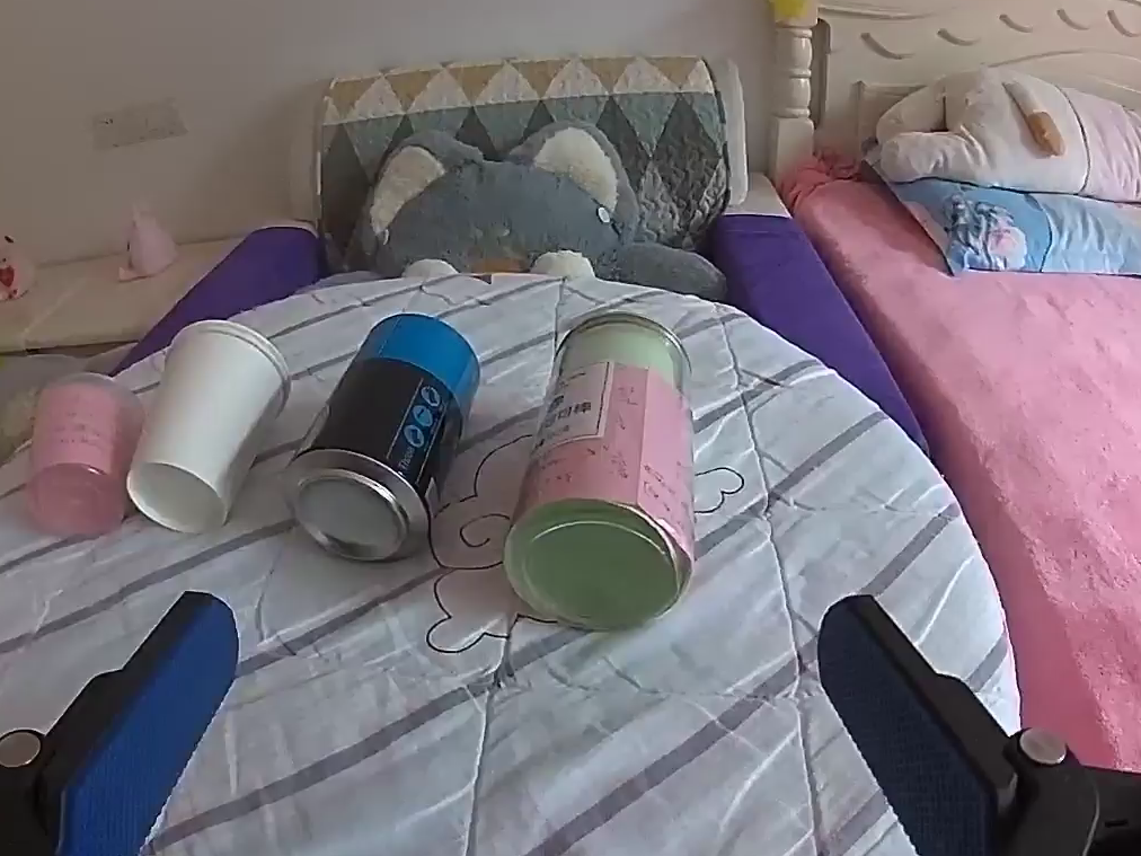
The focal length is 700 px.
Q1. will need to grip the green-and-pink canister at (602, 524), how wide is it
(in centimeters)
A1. Roughly 5.9 cm.

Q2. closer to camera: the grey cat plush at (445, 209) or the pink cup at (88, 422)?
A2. That would be the pink cup.

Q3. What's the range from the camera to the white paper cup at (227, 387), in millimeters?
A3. That's 319 mm.

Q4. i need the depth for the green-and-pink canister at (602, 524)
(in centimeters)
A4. Roughly 22.1 cm from the viewpoint.

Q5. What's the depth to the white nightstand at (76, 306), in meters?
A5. The camera is 1.198 m from the white nightstand at (76, 306).

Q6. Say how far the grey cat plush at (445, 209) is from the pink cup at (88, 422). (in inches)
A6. ~28.0 in

